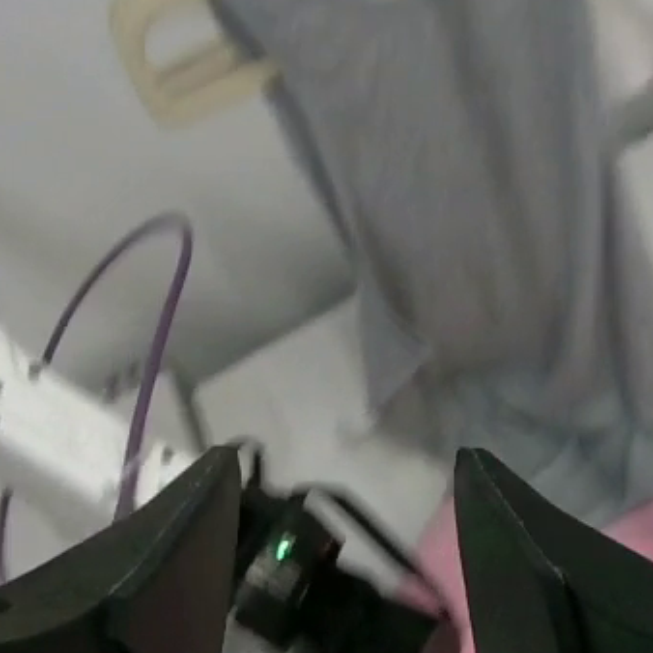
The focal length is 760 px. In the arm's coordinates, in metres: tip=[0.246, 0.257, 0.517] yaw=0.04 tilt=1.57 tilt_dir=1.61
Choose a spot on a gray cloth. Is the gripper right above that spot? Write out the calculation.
Gray cloth: at (437, 109)
Spot straight below the gripper: below the picture
Error right in the picture ≈ 0.012 m
Error up in the picture ≈ 0.345 m
Picture right, in the arm's axes = (cos(yaw), sin(yaw)) = (cos(0.04), sin(0.04)) = (0.999, 0.040)
Picture up, in the arm's axes = (-sin(yaw), cos(yaw)) = (-0.040, 0.999)
Move = error right · picture right + error up · picture up = 0.012 · (0.999, 0.040) + 0.345 · (-0.040, 0.999) = (-0.002, 0.345) m
Target = tip + move = (0.246, 0.257) + (-0.002, 0.345) = (0.244, 0.602) m
Distance to move = √((-0.002)² + 0.345²) = 0.345 m
Lined up (within 0.02 m)? 0.345 ≥ 0.02, so no
